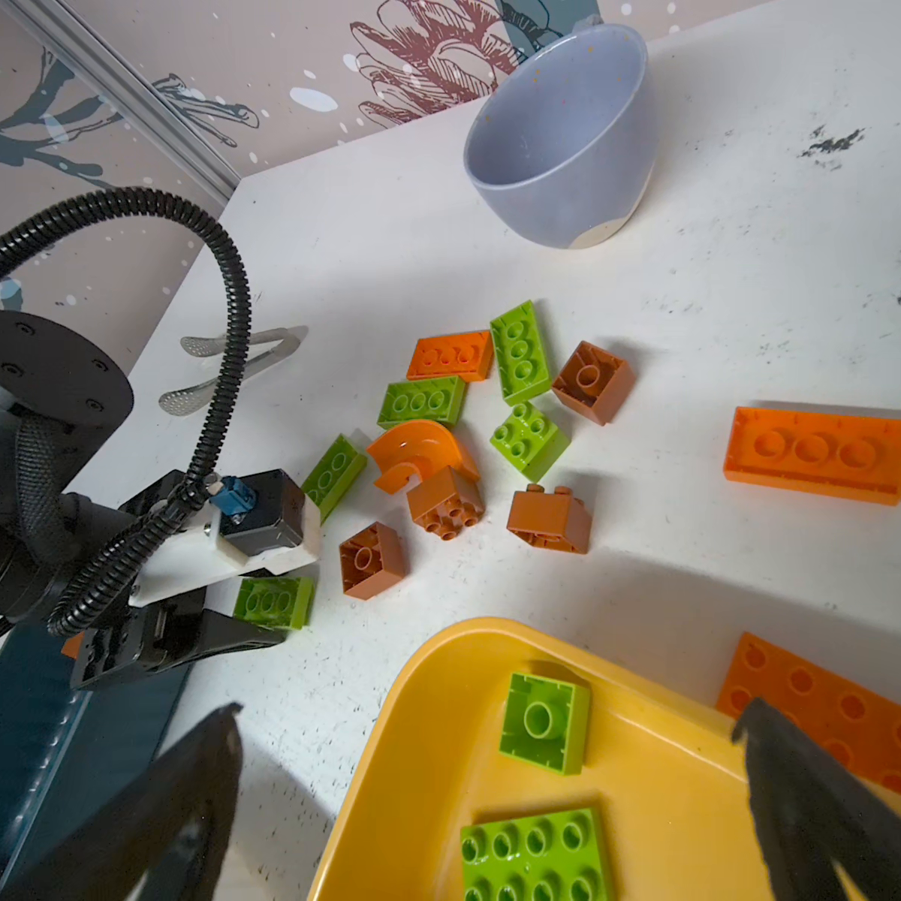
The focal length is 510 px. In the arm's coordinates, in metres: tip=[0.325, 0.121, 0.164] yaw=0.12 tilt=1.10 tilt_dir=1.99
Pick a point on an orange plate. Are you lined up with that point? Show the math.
Orange plate: pixel (844, 711)
Spot straight below the gripper: (671, 753)
Offset right in the image ≈ 0.063 m
Offset up in the image ≈ 0.010 m
Image right, in the arm's axes = (cos(yaw), sin(yaw)) = (cos(0.12), sin(0.12)) = (0.993, 0.120)
Image up, in the arm's axes = (-sin(yaw), cos(yaw)) = (-0.120, 0.993)
Move = offset right · image right + offset up · image up = 0.063 · (0.993, 0.120) + 0.010 · (-0.120, 0.993) = (0.061, 0.017) m
Goal = tip + move = (0.325, 0.121) + (0.061, 0.017) = (0.386, 0.138) m
Length of the move = √(0.061² + 0.017²) = 0.063 m
Lined up (within 0.02 m)? 0.063 ≥ 0.02, so no
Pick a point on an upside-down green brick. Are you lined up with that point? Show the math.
Upside-down green brick: pixel (275, 603)
Spot straight below the gripper: (671, 753)
Offset right in the image ≈ -0.239 m
Offset up in the image ≈ 0.085 m
Image right, in the arm's axes = (cos(yaw), sin(yaw)) = (cos(0.12), sin(0.12)) = (0.993, 0.120)
Image up, in the arm's axes = (-sin(yaw), cos(yaw)) = (-0.120, 0.993)
Move = offset right · image right + offset up · image up = -0.239 · (0.993, 0.120) + 0.085 · (-0.120, 0.993) = (-0.248, 0.056) m
Goal = tip + move = (0.325, 0.121) + (-0.248, 0.056) = (0.077, 0.177) m
Length of the move = √((-0.248)² + 0.056²) = 0.254 m
Lined up (within 0.02 m)? 0.254 ≥ 0.02, so no
